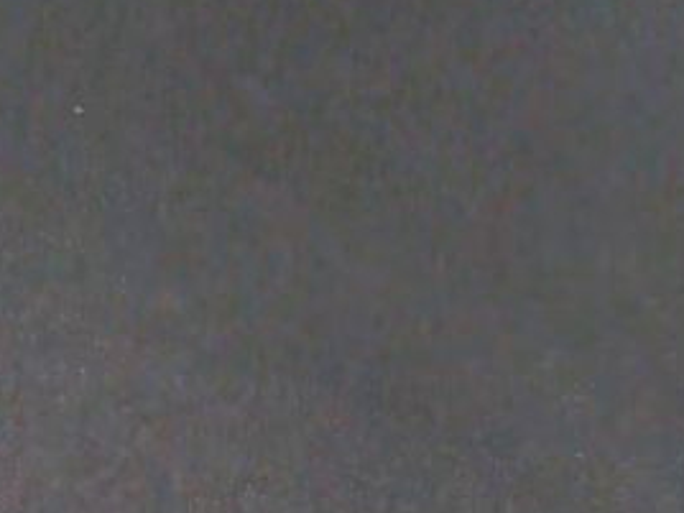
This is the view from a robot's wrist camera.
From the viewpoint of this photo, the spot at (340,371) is 0.266 m away.
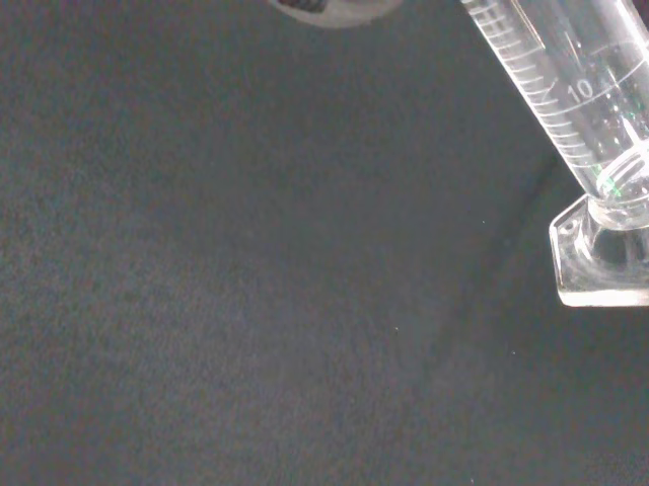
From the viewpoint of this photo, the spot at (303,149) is 0.277 m away.
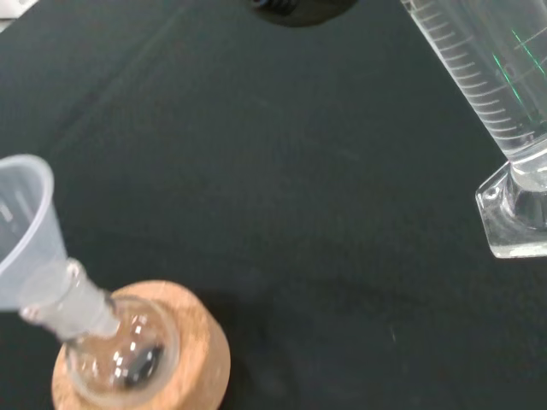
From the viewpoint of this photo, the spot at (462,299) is 0.249 m away.
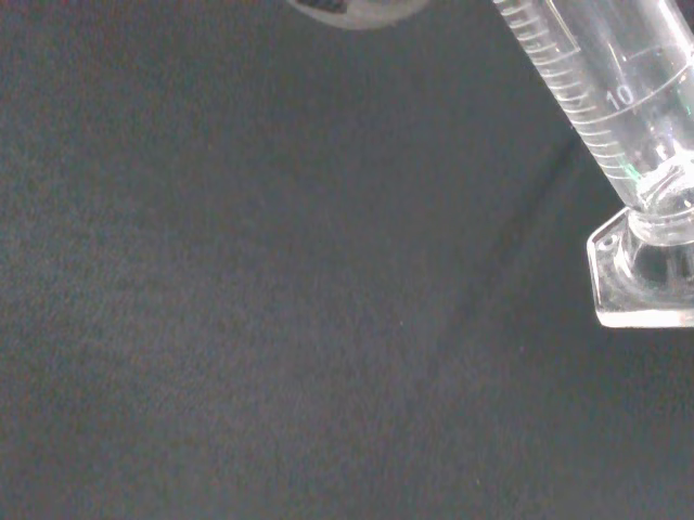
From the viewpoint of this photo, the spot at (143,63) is 0.259 m away.
